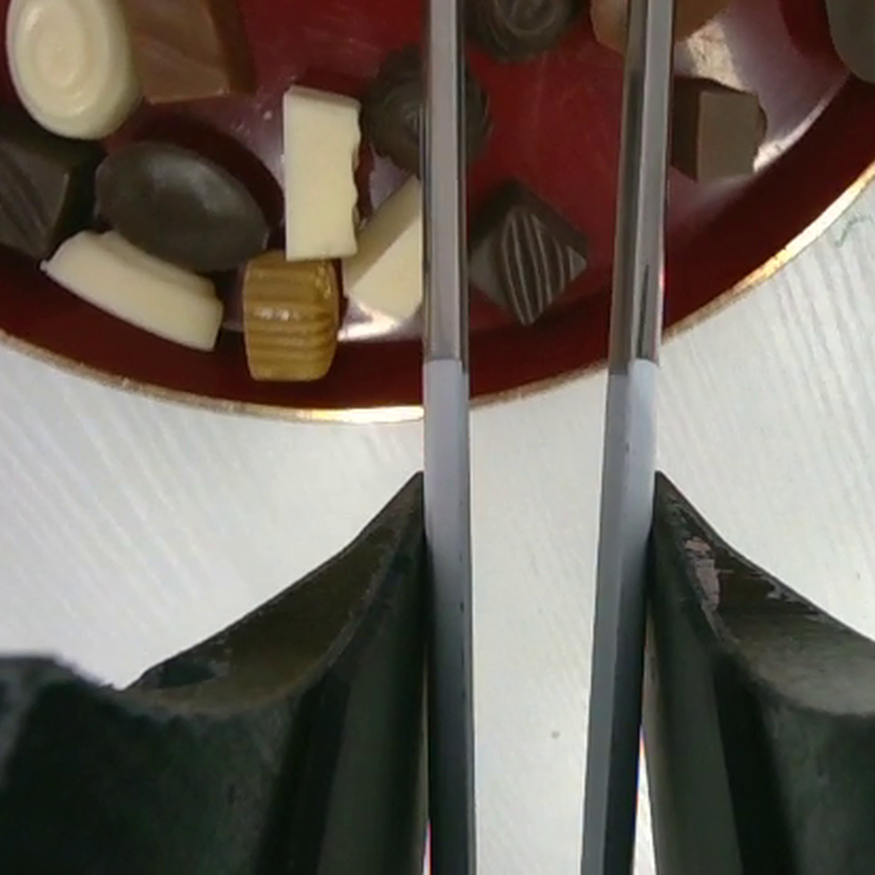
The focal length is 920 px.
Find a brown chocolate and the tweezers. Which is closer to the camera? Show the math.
Brown chocolate: pixel (715, 113), depth ≈ 19.8 cm
Tweezers: pixel (634, 335), depth ≈ 11.5 cm
Compare the depths: 11.5 < 19.8
Answer: tweezers
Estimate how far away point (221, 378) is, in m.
0.216
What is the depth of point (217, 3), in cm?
19.3
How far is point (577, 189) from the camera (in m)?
0.225
